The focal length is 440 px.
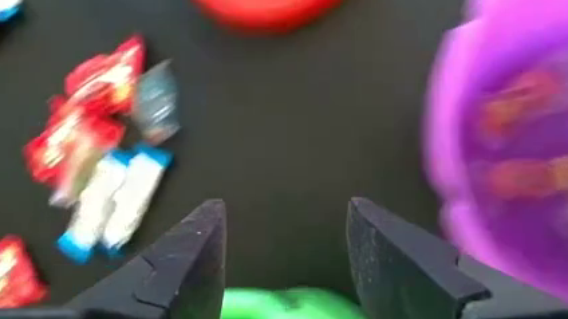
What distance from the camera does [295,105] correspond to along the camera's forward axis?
326mm

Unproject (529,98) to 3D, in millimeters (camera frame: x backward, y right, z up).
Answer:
(-269, 147, 37)

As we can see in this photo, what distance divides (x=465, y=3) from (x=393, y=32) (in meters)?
0.05

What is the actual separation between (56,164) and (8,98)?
0.10m

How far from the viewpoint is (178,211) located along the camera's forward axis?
353 millimetres

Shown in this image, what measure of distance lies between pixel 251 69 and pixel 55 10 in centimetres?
21.1

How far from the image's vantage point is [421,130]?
301 mm

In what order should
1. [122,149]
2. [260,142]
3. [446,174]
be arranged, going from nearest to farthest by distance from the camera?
[446,174]
[260,142]
[122,149]

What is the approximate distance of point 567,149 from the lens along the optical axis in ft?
0.88

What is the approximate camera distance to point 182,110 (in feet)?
1.15

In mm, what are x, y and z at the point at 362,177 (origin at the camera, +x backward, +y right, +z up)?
(-312, 55, -12)

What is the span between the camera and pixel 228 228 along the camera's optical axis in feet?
1.12

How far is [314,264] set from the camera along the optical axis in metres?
0.32

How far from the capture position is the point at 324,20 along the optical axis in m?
0.32

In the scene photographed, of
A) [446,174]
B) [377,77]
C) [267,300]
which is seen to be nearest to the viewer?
[446,174]

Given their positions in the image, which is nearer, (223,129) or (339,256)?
(339,256)

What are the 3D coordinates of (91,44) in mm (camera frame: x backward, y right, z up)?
(-379, -175, 104)

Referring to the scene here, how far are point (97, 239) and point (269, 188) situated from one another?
15.5 cm

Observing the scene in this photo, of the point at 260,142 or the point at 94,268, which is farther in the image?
the point at 94,268

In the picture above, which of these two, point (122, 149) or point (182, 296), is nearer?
point (182, 296)

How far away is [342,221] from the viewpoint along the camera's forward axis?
316mm

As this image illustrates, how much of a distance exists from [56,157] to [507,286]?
0.38 metres

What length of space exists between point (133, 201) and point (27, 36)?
0.21m
